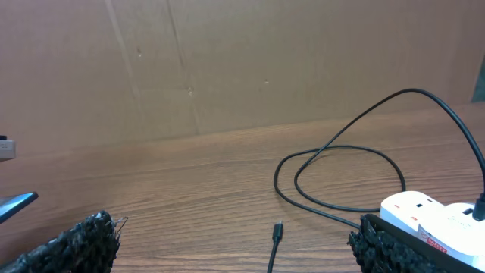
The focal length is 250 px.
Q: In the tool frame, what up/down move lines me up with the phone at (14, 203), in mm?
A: down 129
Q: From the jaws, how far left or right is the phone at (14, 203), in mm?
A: left 278
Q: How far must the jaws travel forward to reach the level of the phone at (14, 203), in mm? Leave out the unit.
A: 163
